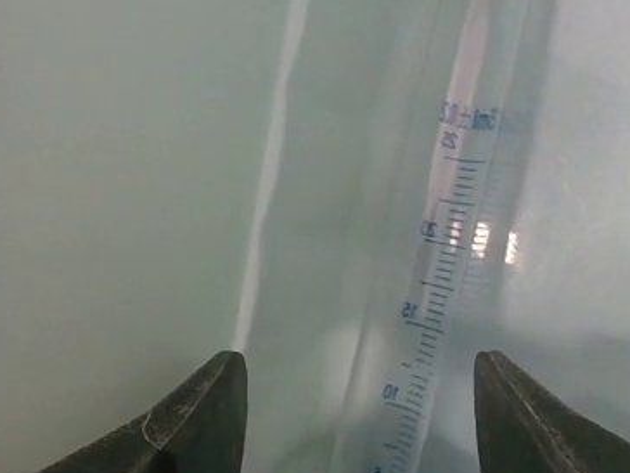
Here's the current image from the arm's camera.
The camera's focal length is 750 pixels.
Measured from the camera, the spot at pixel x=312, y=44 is 16 cm away.
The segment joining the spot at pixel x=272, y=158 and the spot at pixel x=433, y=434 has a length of 8 cm.
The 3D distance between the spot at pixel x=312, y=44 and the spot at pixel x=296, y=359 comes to 7 cm.
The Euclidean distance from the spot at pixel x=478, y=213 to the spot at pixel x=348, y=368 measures 5 cm.
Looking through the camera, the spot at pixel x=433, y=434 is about 18 cm away.
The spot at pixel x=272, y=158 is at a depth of 16 cm.
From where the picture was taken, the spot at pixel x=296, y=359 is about 17 cm away.
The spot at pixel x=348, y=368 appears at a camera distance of 18 cm.
